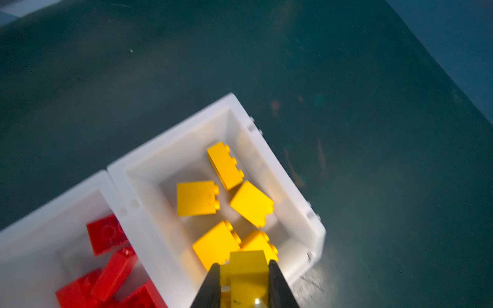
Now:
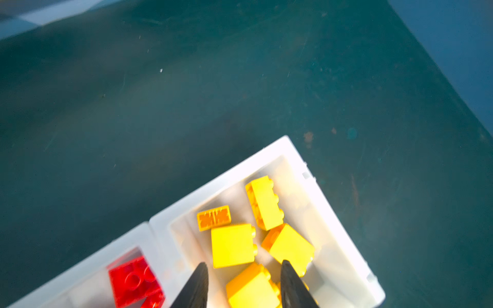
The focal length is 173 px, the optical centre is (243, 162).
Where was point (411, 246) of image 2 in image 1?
[378, 203]
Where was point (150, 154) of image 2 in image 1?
[125, 128]
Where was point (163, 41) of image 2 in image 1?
[133, 24]
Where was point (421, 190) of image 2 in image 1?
[389, 151]
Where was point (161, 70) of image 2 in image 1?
[131, 50]
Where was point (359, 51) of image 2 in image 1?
[327, 19]
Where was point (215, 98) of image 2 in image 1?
[184, 74]
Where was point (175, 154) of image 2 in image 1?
[147, 127]
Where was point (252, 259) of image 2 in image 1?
[213, 211]
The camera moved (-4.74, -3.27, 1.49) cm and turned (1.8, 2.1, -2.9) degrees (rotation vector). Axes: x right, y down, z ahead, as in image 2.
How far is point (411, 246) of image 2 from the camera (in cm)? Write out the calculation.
Match in image 1: (378, 203)
Lens distortion: small, but non-square pixels can throw off triangulation
Depth ≈ 22.3 cm
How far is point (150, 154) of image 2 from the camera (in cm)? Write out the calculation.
Match in image 1: (125, 128)
Lens distortion: small
With the camera's turn undone = (125, 128) rotated by (-1.8, -2.1, 2.9) degrees = (118, 127)
Parallax in x = 118 − 150 = -32 px
Pixels from centre = 118 − 243 = -125 px
Depth = (focal length × move right − pixels from centre × move ahead) ÷ parallax = (173 × (-4.74) − (-125) × 1.49) ÷ (-32) = (-820.02 − (-186.25)) ÷ (-32) = -633.77 ÷ (-32) = 19.8 cm
